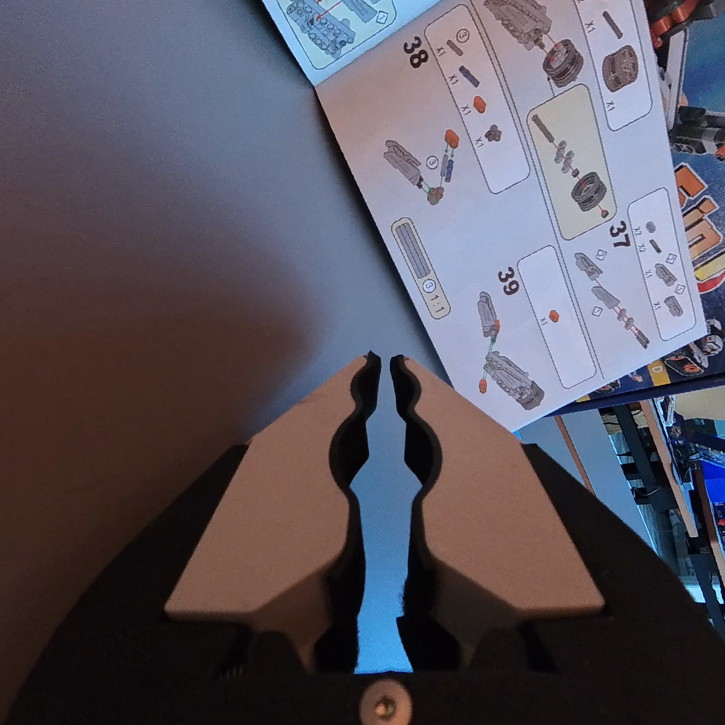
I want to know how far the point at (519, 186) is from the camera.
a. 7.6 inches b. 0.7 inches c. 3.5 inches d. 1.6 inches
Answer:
a
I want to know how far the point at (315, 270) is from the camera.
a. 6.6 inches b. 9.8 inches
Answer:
a
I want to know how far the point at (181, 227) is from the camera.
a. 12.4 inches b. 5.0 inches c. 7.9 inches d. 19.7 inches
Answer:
b
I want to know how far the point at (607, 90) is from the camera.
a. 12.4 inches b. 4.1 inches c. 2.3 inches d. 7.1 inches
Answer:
d
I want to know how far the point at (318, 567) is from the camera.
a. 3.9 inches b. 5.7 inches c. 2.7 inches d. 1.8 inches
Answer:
c
